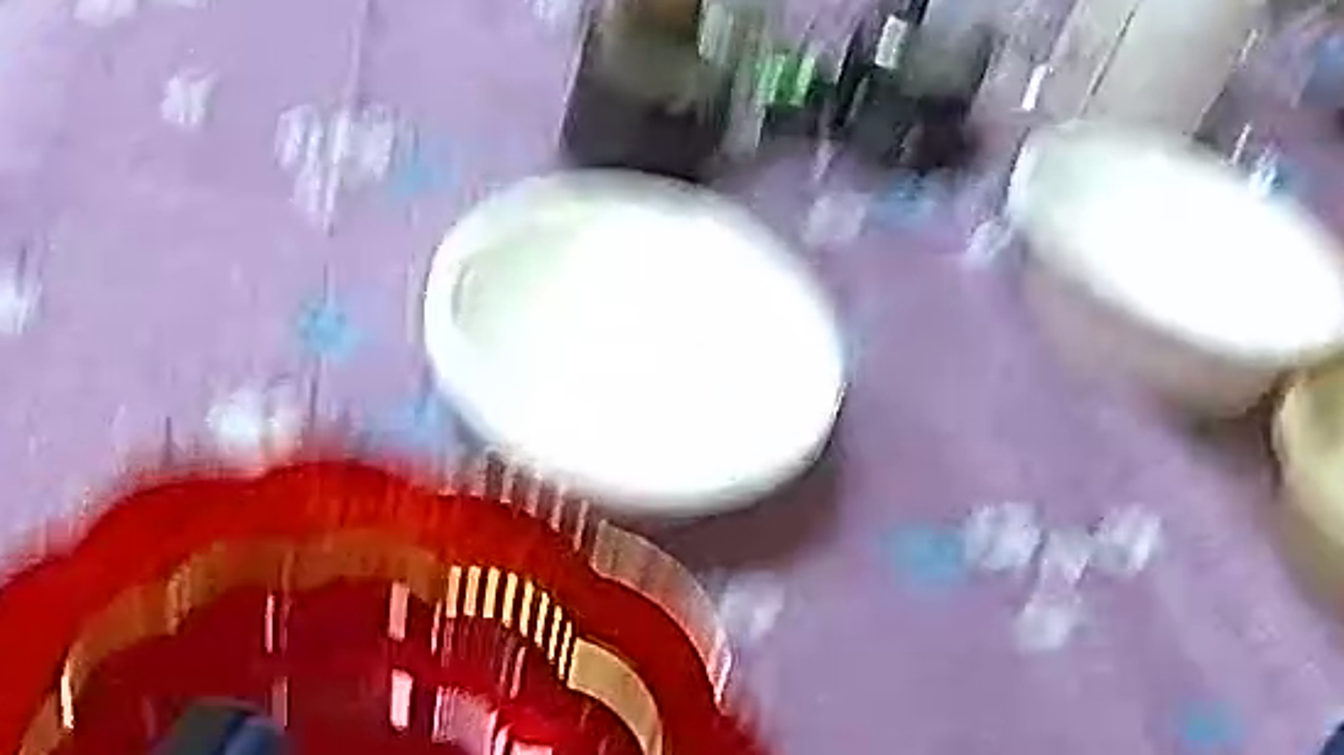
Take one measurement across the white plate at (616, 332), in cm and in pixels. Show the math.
True size ~ 13.6 cm
Opposite edges: (439, 248), (831, 434)
Size in pixels = sqrt((831 - 439)**2 + (434 - 248)**2) = 434 px
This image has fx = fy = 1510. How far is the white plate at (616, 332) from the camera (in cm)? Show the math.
Depth = focal length * true size / size in pixels = 1510 * 13.6 / 434 = 47.3 cm
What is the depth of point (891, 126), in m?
0.634
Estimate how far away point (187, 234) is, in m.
0.490
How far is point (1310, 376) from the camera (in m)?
0.567
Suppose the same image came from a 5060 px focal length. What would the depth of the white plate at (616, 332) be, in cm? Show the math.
Depth = focal length * true size / size in pixels = 5060 * 13.6 / 434 = 158.6 cm
